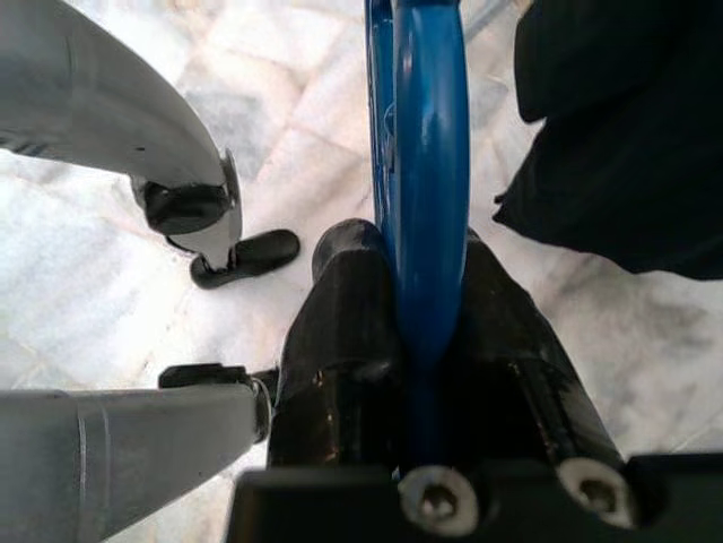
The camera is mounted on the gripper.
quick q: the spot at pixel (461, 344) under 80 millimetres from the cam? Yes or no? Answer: yes
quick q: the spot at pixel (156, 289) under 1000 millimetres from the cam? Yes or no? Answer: yes
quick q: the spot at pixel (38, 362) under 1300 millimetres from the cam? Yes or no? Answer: yes
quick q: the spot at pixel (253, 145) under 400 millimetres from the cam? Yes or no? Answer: no
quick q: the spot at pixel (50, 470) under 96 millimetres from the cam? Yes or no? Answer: no
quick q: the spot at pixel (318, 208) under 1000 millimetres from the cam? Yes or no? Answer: yes
